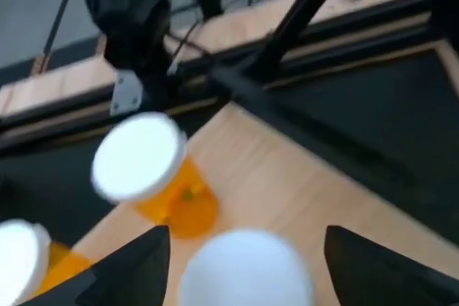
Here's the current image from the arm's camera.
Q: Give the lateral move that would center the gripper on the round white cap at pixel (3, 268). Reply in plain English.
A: Estimate: 4.2 inches to the left.
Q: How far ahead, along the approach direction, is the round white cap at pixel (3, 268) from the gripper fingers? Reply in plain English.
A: 1.0 inches from the fingertips.
